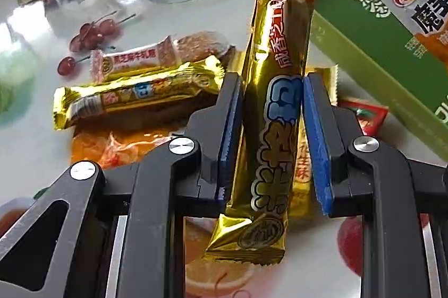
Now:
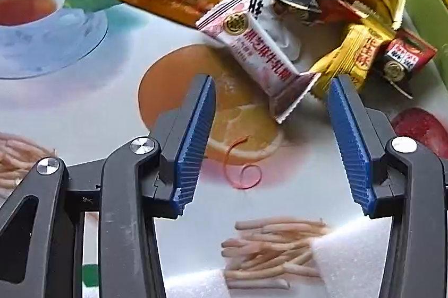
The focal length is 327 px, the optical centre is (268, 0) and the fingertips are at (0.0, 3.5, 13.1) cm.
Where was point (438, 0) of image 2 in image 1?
[371, 57]
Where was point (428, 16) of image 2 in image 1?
[368, 76]
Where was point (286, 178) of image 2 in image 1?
[272, 290]
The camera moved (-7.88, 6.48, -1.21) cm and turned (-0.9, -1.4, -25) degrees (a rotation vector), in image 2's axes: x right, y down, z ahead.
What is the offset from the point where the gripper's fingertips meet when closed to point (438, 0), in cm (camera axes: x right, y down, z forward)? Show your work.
Match in image 1: (371, 57)
Lens distortion: too large to triangulate
Depth: about 22.6 cm
Right of the camera: about 13.0 cm
Down from the camera: about 0.0 cm
Offset = (right, down, depth) - fingertips = (13.0, 0.0, 22.6) - (0.0, 3.5, 13.1) = (13.0, -3.5, 9.5) cm
Between the fingers? no
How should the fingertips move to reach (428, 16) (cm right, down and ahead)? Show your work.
Match in image 1: (368, 76)
Lens distortion: too large to triangulate
Depth: about 23.7 cm
Right of the camera: about 12.7 cm
Down from the camera: about 1.3 cm
Offset = (right, down, depth) - fingertips = (12.7, 1.3, 23.7) - (0.0, 3.5, 13.1) = (12.7, -2.2, 10.6) cm
Between the fingers? no
